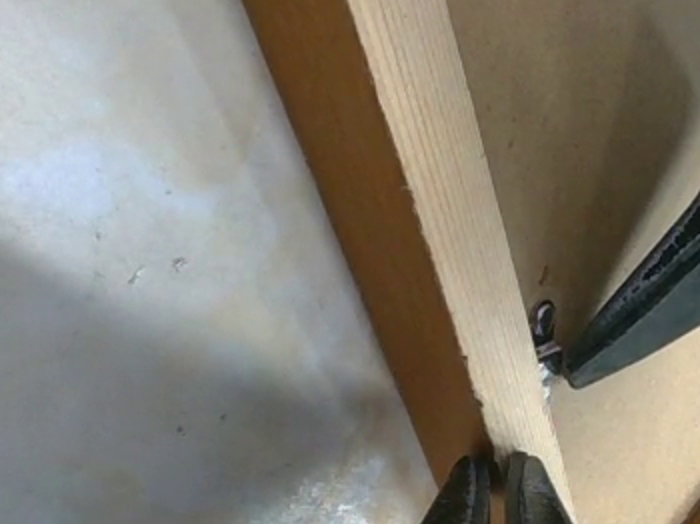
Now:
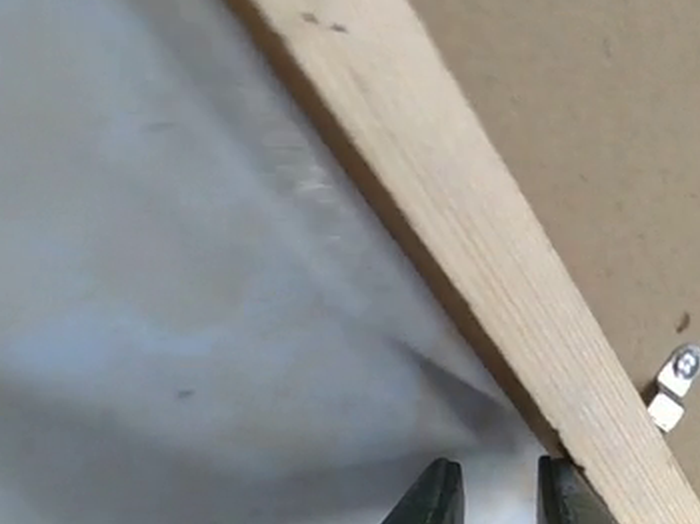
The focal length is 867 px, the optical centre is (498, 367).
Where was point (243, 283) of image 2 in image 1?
[246, 147]
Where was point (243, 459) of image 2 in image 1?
[216, 356]
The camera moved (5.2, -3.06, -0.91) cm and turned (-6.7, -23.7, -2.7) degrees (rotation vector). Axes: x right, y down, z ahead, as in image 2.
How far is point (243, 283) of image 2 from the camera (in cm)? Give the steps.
In image 1: (246, 147)
Lens distortion: small
Without the rotation = (246, 147) rotated by (6.7, 23.7, 2.7) degrees = (623, 39)
Parallax in x = 623 − 243 = 380 px
Pixels from centre = 623 − 498 = 125 px
Depth = (focal length × move right − pixels from centre × move ahead) ÷ parallax = (867 × 5.2 − 125 × (-0.91)) ÷ 380 = (4508.4 − (-113.75)) ÷ 380 = 4622.15 ÷ 380 = 12.2 cm
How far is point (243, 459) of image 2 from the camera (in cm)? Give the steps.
In image 1: (216, 356)
Lens distortion: small
Without the rotation = (216, 356) rotated by (6.7, 23.7, 2.7) degrees = (587, 251)
Parallax in x = 587 − 243 = 344 px
Pixels from centre = 587 − 498 = 89 px
Depth = (focal length × move right − pixels from centre × move ahead) ÷ parallax = (867 × 5.2 − 89 × (-0.91)) ÷ 344 = (4508.4 − (-80.99)) ÷ 344 = 4589.39 ÷ 344 = 13.3 cm
